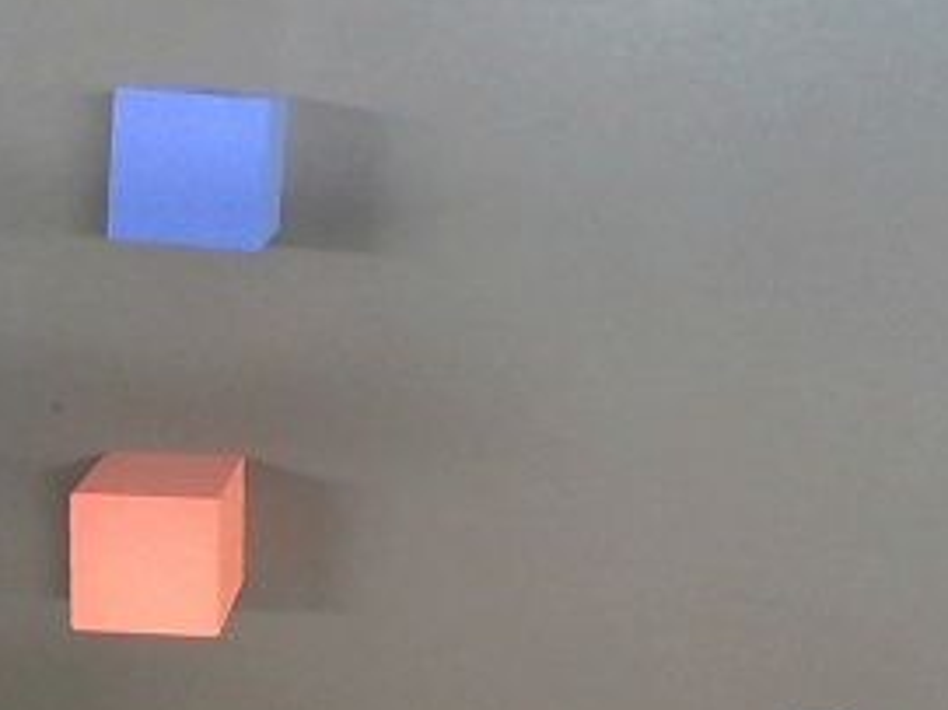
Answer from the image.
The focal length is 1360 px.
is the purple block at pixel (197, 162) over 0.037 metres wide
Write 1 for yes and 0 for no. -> 1
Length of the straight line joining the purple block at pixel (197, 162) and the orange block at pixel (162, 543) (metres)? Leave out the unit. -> 0.160
